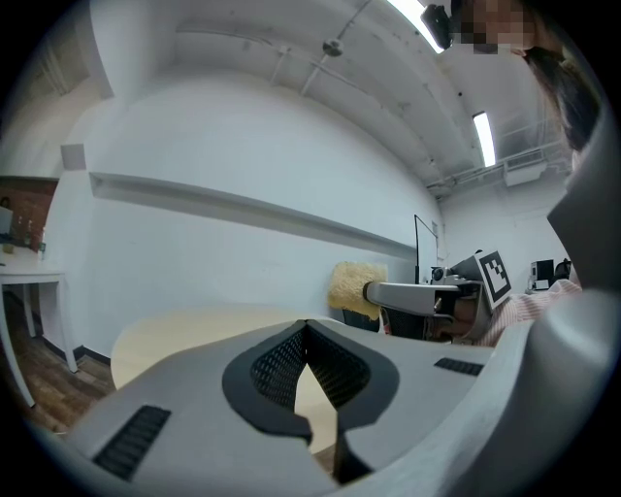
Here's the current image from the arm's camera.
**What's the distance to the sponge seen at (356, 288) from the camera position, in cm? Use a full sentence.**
From where the picture was taken, the sponge seen at (356, 288) is about 16.0 cm away.

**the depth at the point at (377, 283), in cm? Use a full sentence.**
The camera is separated from the point at (377, 283) by 14.5 cm.

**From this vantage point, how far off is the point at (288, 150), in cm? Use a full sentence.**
Relative to the camera, the point at (288, 150) sits at a depth of 103.7 cm.

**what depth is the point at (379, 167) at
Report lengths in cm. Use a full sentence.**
In camera coordinates, the point at (379, 167) has a depth of 161.1 cm.

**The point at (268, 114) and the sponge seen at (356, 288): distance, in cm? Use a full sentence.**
Taking depth into account, the point at (268, 114) and the sponge seen at (356, 288) are 152.2 cm apart.

